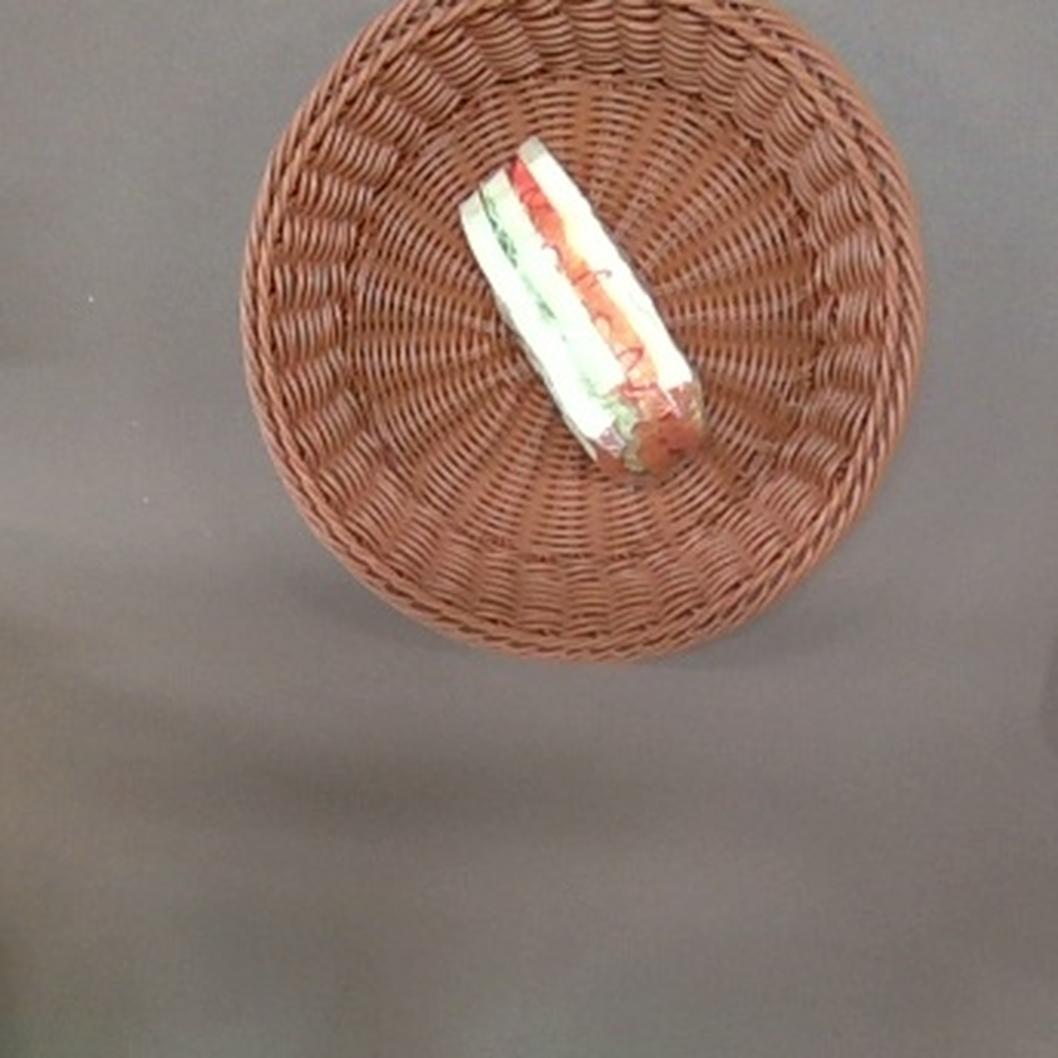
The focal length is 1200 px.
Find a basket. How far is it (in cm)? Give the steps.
Location: (739, 167)
Edges: (244, 306), (921, 306)
Span in pixels = 921 − 244 = 677 px
Real span ≈ 28.9 cm
Depth = focal length × real span / span in pixels = 1200 × 28.9 / 677 = 51.2 cm
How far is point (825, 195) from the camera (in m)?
0.51
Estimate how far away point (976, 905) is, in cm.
63.5
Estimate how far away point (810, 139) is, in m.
0.49
